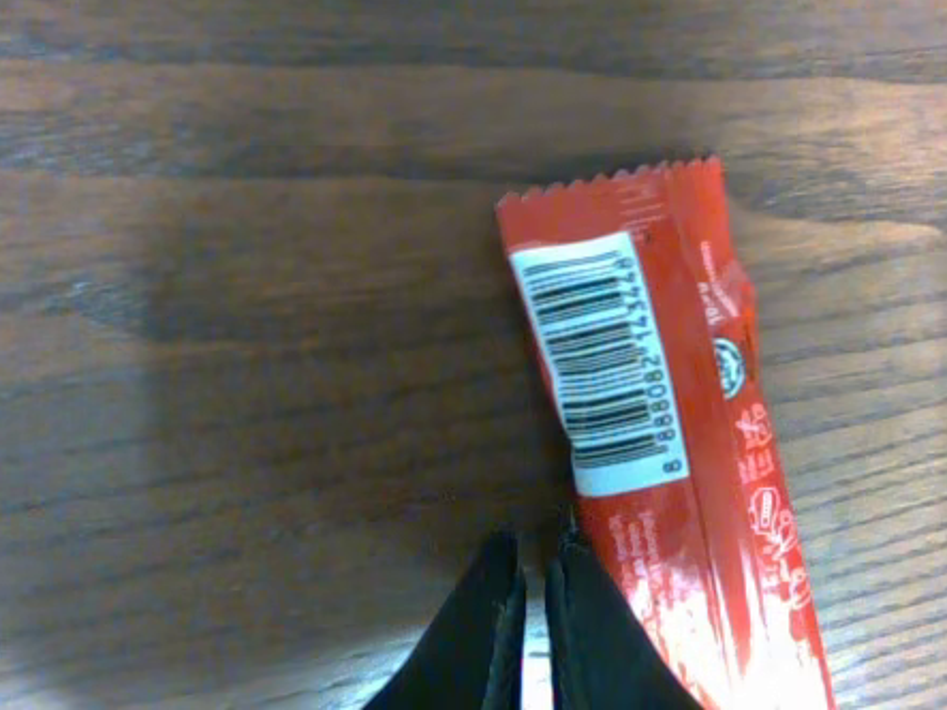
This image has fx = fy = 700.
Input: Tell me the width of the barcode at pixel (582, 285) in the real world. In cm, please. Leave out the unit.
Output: 1.4
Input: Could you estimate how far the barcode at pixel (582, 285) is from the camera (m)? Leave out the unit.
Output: 0.086
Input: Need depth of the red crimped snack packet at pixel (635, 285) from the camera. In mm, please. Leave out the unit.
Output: 86
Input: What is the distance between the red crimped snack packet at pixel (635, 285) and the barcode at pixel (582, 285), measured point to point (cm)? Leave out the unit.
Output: 0.7
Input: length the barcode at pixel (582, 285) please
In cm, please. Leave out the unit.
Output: 3.2
